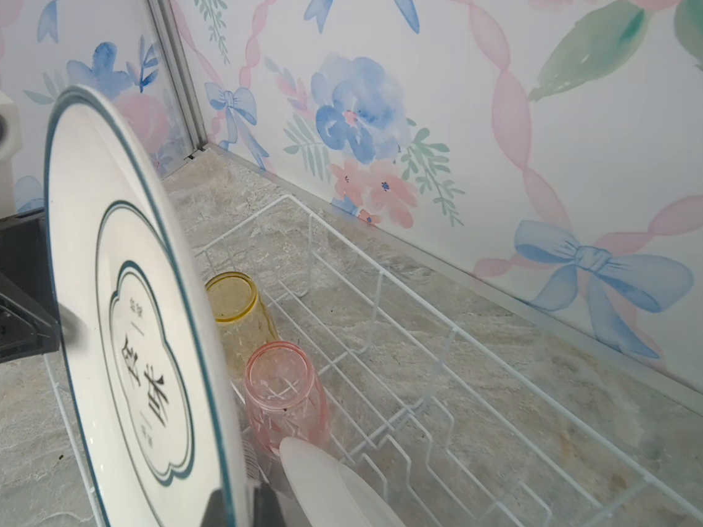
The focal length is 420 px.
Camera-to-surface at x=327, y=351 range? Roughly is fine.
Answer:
About 51 centimeters.
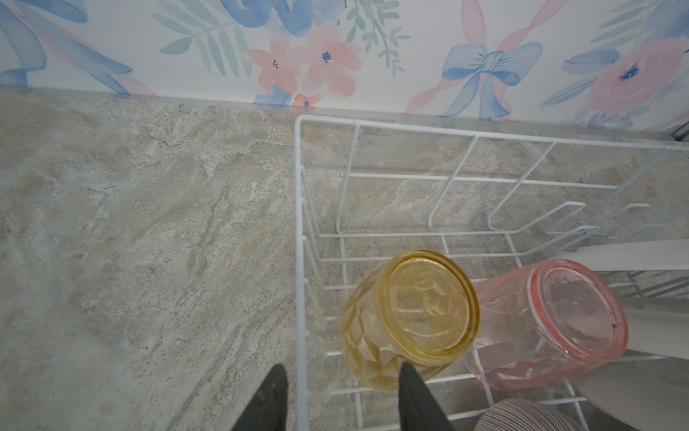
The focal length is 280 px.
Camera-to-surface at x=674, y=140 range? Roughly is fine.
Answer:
About 57 centimeters.
